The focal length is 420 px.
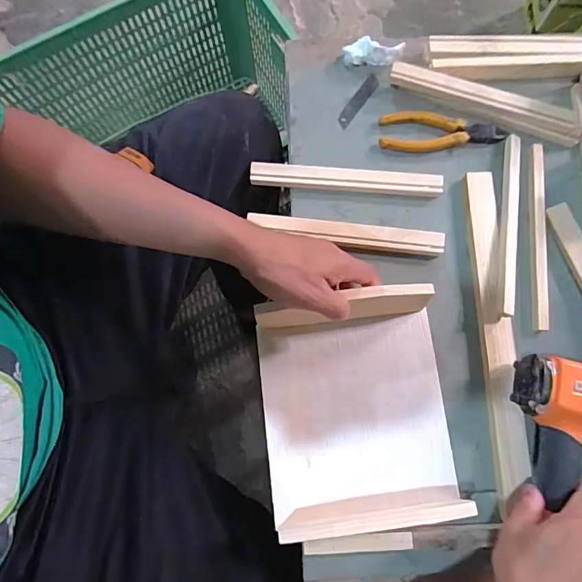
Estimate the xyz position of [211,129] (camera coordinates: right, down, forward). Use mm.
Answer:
(-90, -185, 497)

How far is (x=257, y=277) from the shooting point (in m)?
0.364

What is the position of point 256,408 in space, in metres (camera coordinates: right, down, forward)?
(-0.074, 0.259, 0.907)

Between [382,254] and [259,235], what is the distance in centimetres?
17.3

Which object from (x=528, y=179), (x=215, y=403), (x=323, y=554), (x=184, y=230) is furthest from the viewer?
(x=215, y=403)

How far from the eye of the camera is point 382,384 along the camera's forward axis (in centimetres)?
44.2

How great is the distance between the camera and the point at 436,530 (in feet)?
1.306

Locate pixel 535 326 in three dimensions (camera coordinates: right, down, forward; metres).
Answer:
(0.277, 0.041, 0.455)

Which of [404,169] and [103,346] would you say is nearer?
[103,346]

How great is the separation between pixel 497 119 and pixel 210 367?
0.719m

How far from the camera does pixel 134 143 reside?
1.602ft

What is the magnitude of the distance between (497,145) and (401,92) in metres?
0.137

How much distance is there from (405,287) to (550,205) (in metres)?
0.226

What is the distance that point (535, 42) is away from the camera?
521 millimetres

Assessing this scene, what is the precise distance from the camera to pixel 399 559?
15.65 inches

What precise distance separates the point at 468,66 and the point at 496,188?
0.534 ft

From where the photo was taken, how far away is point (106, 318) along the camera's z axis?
44.6 centimetres

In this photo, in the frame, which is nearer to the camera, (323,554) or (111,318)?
(323,554)

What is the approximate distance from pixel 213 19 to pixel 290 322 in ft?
2.570

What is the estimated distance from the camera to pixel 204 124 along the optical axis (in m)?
0.496

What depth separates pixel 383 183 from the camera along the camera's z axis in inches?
19.73

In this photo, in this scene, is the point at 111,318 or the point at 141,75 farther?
the point at 141,75

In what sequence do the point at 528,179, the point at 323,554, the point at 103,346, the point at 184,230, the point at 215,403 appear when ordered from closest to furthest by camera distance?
1. the point at 184,230
2. the point at 323,554
3. the point at 103,346
4. the point at 528,179
5. the point at 215,403
